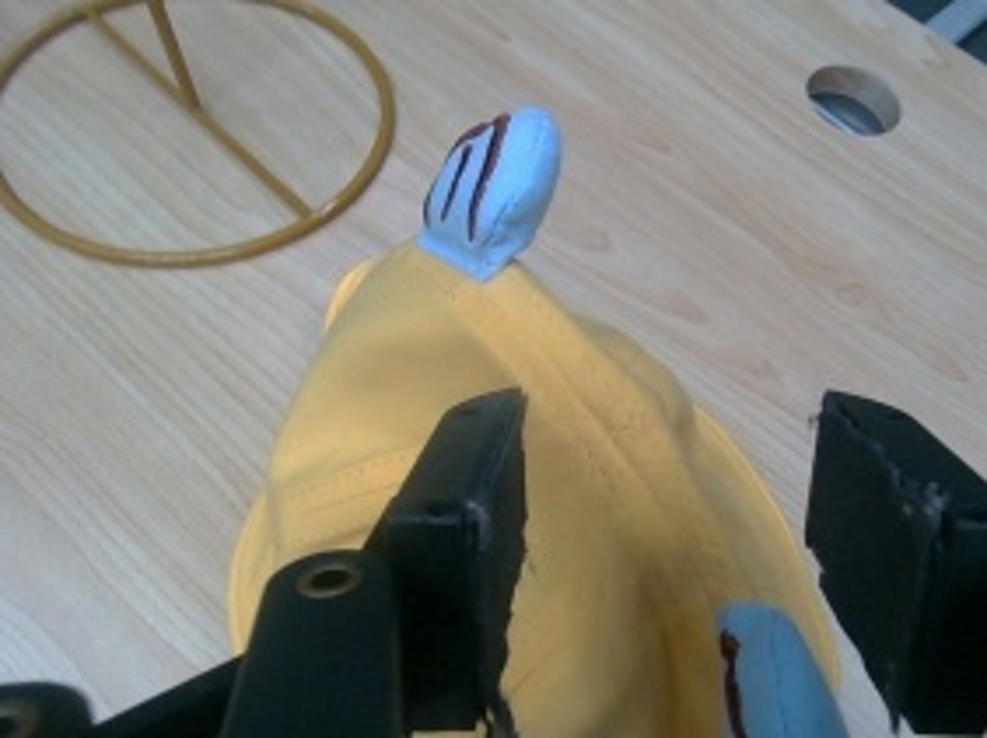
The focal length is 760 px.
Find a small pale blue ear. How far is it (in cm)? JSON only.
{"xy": [488, 197], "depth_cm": 14.8}
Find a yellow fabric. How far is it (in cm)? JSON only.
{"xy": [659, 533], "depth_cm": 11.5}
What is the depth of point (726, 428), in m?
0.286
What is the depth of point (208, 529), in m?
0.242
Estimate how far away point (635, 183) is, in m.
0.335
